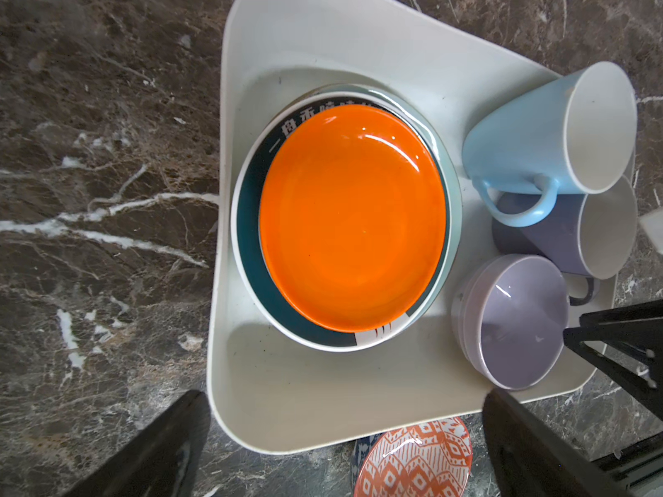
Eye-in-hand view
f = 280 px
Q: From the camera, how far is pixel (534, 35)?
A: Roughly 0.298 m from the viewpoint.
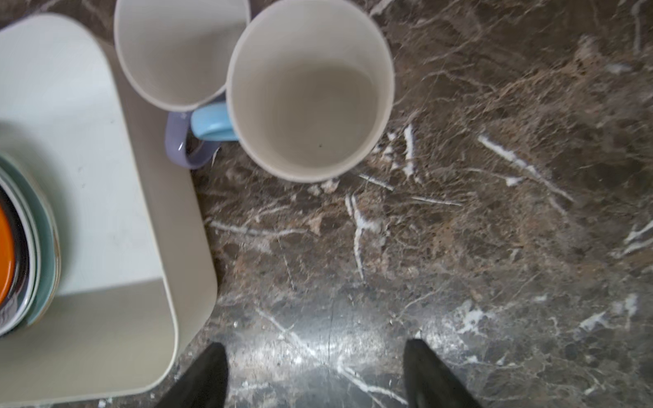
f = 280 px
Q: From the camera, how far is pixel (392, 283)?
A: Roughly 0.247 m from the viewpoint.
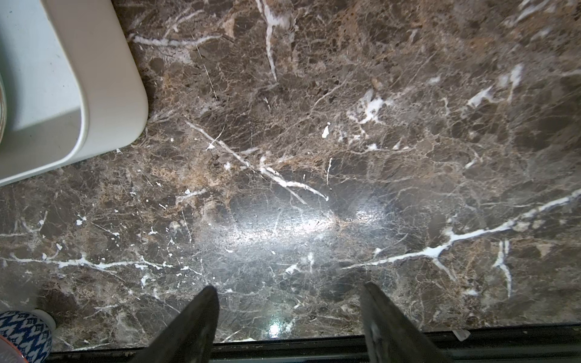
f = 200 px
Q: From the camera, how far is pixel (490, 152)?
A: Roughly 0.189 m from the viewpoint.
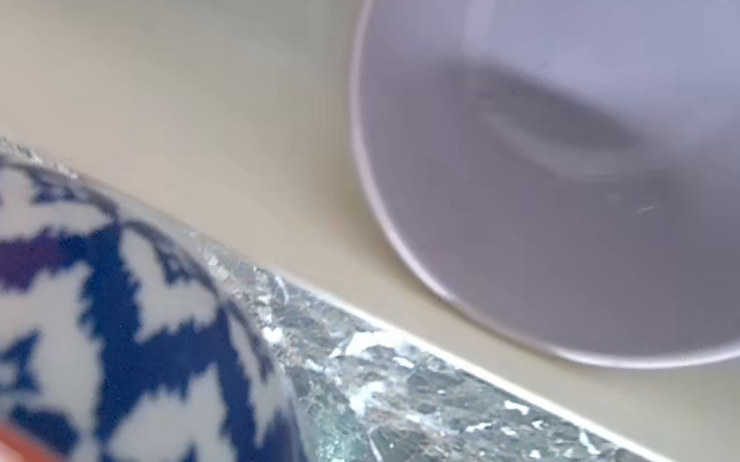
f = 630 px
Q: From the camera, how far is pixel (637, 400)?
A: Roughly 0.154 m from the viewpoint.
